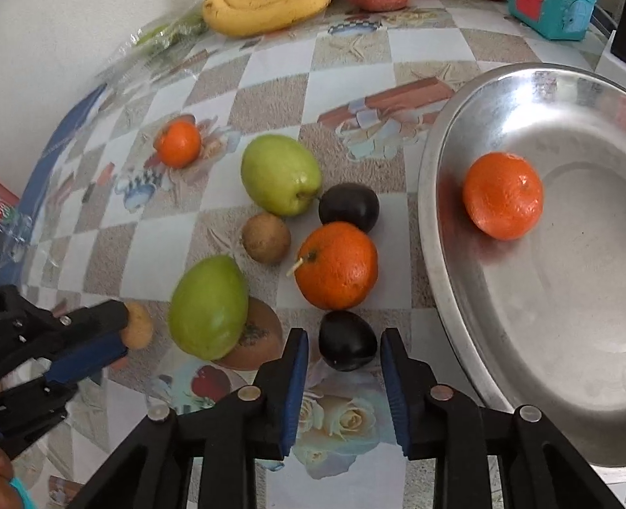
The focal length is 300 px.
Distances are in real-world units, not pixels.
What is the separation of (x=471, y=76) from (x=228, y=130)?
18.8 centimetres

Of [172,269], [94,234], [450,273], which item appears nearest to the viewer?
[450,273]

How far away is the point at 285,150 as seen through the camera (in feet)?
0.46

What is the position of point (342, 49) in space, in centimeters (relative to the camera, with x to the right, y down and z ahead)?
(2.1, -17.7, 21.5)

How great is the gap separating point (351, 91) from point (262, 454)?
0.700ft

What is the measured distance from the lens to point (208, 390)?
142 mm

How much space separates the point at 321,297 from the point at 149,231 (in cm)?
15.4

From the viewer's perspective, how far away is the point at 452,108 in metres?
0.12

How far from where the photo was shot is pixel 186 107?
252mm

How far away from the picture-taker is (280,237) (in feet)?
0.47

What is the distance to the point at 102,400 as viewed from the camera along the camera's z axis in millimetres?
163

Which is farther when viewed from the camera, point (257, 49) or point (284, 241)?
point (257, 49)

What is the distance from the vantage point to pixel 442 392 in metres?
0.07

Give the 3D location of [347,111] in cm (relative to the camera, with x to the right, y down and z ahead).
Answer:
(2.1, -9.5, 18.4)

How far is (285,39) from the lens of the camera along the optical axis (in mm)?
247

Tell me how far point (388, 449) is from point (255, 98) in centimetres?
25.2

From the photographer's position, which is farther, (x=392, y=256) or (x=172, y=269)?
(x=172, y=269)

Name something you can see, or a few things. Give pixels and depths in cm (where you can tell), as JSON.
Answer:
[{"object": "kiwi", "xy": [139, 325], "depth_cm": 13.9}, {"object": "small orange", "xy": [178, 143], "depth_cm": 19.3}, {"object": "clear glass mug", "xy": [1, 237]}, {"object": "steel bowl", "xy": [587, 388]}]
